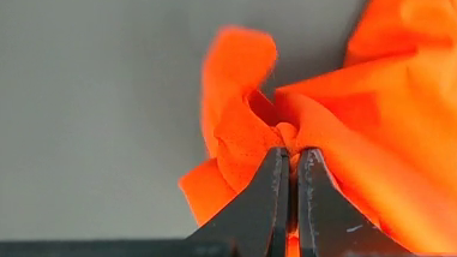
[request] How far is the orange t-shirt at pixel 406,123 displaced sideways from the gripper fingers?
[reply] 0.076 meters to the right
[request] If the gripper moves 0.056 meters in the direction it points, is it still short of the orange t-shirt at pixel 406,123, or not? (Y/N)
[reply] Y
